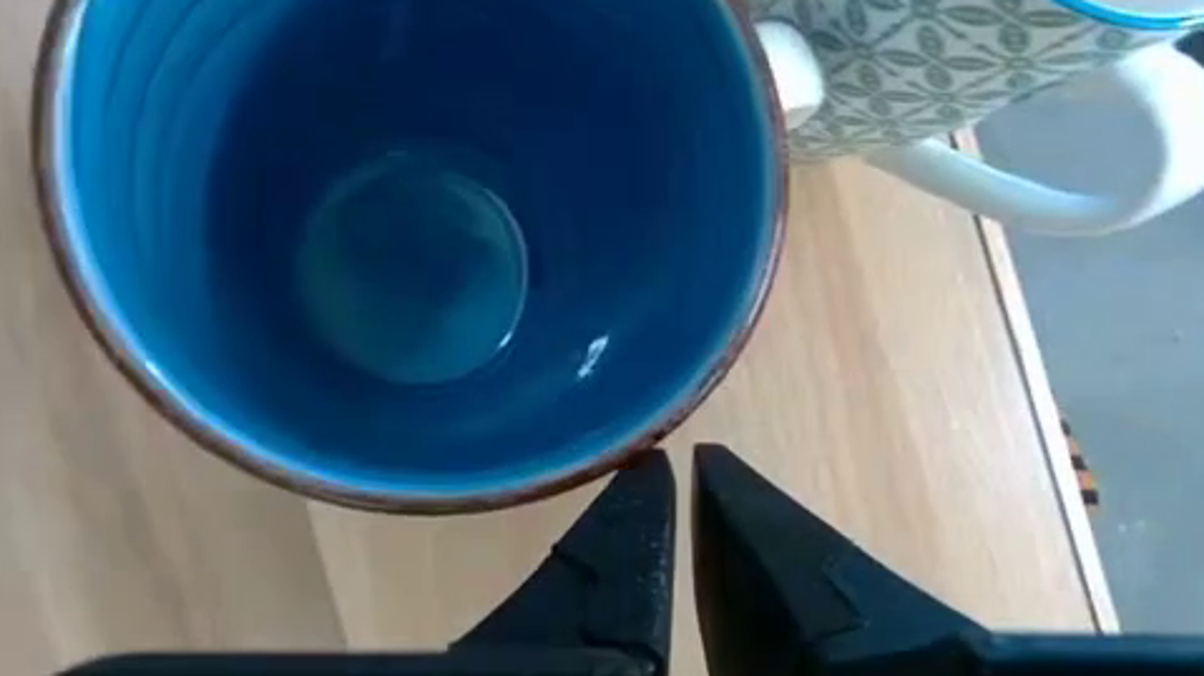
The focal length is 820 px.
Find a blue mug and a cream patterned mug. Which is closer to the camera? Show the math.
Blue mug: at (400, 187), depth ≈ 15.5 cm
Cream patterned mug: at (1041, 13), depth ≈ 12.0 cm
Compare the depths: 12.0 < 15.5
Closer: cream patterned mug
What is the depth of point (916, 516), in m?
0.221
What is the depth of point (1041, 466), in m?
0.232
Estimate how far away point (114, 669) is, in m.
0.035
